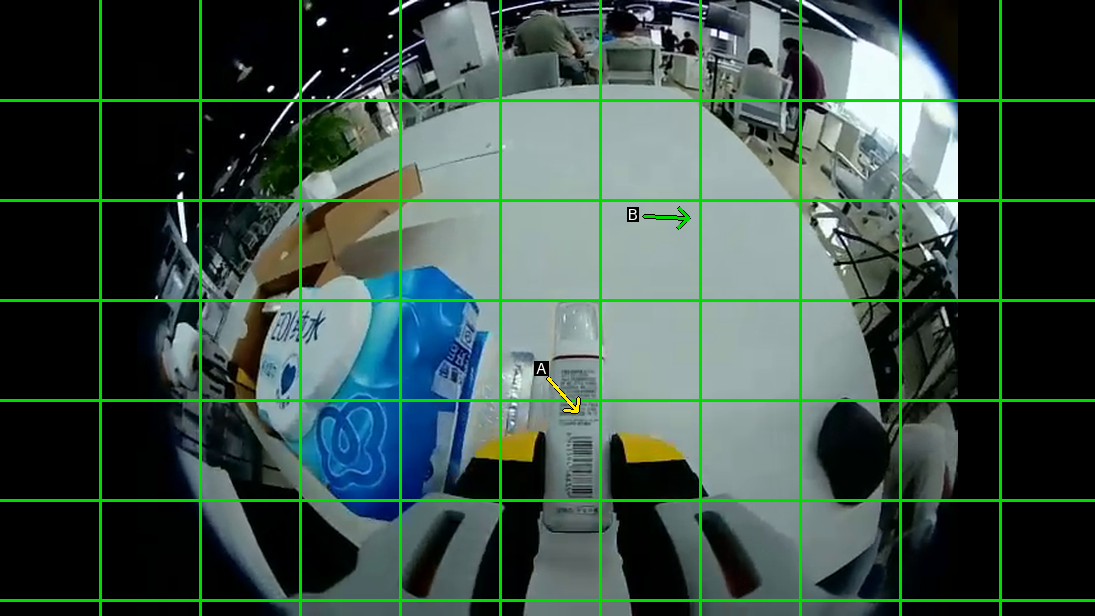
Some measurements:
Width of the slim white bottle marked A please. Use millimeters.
23 millimeters.
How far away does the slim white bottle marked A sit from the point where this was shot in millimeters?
104 millimeters.
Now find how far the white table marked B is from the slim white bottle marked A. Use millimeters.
237 millimeters.
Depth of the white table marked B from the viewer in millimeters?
252 millimeters.
